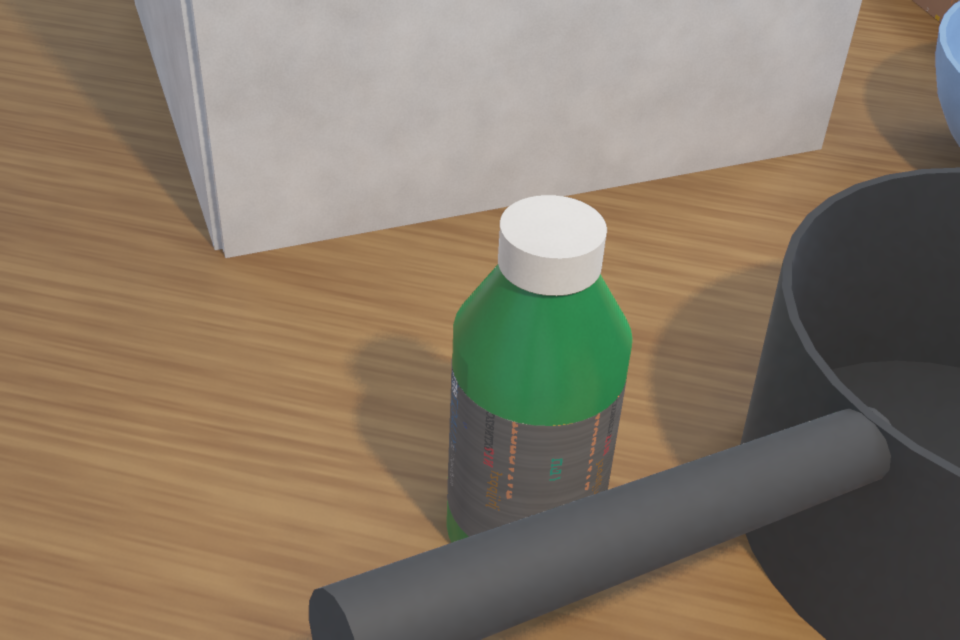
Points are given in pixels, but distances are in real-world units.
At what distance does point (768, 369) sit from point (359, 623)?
195 mm

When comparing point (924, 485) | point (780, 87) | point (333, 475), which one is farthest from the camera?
point (780, 87)

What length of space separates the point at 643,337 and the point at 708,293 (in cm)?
4.5

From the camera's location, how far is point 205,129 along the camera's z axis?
1.577ft

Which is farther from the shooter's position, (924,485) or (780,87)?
(780,87)

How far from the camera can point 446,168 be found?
52.9 cm

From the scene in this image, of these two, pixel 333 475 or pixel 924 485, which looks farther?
pixel 333 475

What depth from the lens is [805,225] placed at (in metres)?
0.389

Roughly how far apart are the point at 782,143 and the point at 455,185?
18.0 cm

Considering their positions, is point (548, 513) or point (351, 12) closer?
point (548, 513)

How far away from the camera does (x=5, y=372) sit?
0.455 meters

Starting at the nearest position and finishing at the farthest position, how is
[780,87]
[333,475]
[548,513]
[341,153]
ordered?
[548,513]
[333,475]
[341,153]
[780,87]

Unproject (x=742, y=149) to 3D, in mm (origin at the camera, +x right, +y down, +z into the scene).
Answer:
(134, -87, 588)

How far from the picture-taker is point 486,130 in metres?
0.523

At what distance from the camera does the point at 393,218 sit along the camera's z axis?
536 mm

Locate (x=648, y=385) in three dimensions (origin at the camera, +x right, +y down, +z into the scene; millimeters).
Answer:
(68, 26, 465)

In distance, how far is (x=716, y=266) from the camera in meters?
0.527

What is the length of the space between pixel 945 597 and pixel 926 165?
1.073 feet

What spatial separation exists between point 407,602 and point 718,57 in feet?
1.248

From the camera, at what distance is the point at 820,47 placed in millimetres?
563

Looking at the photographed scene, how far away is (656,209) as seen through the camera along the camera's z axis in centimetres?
55.9

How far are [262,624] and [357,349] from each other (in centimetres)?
13.5

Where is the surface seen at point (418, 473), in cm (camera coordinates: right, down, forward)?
(-2.3, 5.7, 42.4)
